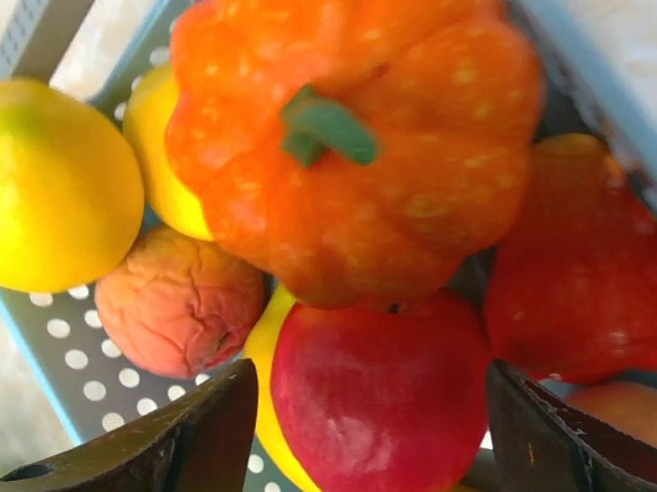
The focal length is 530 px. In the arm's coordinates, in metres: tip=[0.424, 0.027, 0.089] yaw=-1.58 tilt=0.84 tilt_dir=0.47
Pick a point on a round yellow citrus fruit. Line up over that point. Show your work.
Round yellow citrus fruit: pixel (25, 177)
Going straight down, the gripper lands at: (377, 368)
Offset right in the image ≈ -0.093 m
Offset up in the image ≈ 0.053 m
Image right, in the arm's axes = (cos(yaw), sin(yaw)) = (cos(-1.58), sin(-1.58)) = (-0.009, -1.000)
Image up, in the arm's axes = (-sin(yaw), cos(yaw)) = (1.000, -0.009)
Move = offset right × image right + offset up × image up = -0.093 × (-0.009, -1.000) + 0.053 × (1.000, -0.009) = (0.054, 0.093) m
Goal = tip + move = (0.424, 0.027) + (0.054, 0.093) = (0.478, 0.120) m
Distance to move = √(0.054² + 0.093²) = 0.108 m
Lined up before moving (within 0.02 m)? 0.108 ≥ 0.02, so no
